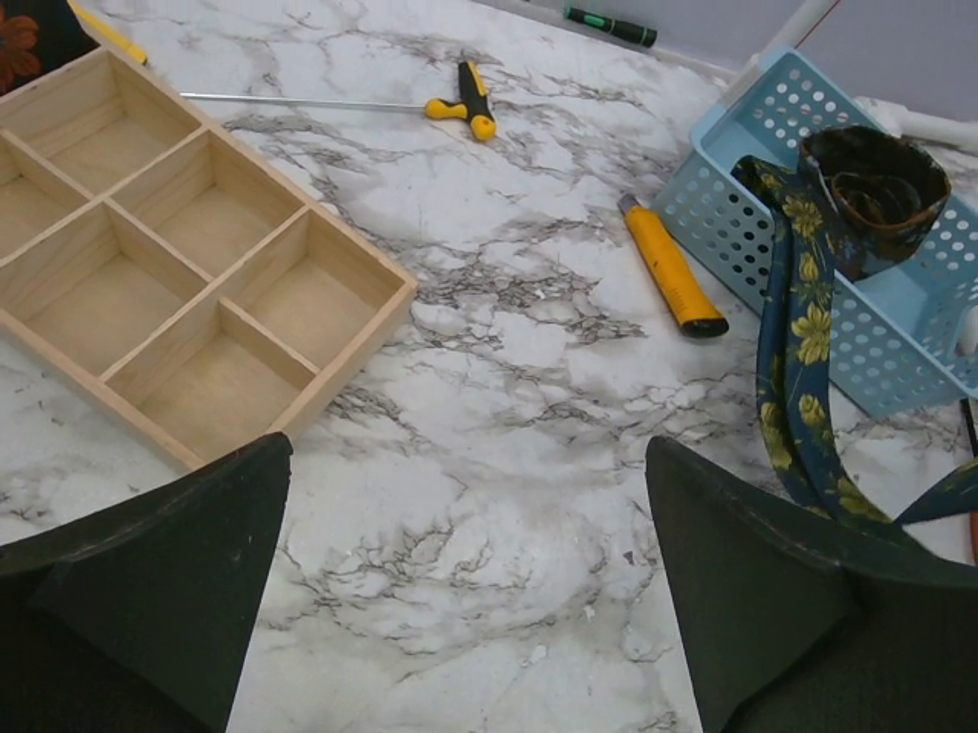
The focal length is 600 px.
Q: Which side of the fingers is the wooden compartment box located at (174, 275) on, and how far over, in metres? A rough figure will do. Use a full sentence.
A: Measured left/right from the fingertips, the wooden compartment box located at (174, 275) sits 0.17 m to the left.
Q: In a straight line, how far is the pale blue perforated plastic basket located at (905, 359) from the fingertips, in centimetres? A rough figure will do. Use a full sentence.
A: The distance separating the pale blue perforated plastic basket located at (905, 359) from the fingertips is 44 cm.
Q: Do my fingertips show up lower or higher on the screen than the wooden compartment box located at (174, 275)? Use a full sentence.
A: In the image, the fingertips appear lower than the wooden compartment box located at (174, 275).
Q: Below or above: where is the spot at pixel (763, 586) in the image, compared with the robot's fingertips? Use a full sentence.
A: The spot at pixel (763, 586) appears below the robot's fingertips in the image.
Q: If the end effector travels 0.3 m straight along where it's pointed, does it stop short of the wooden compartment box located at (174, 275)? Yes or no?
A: No
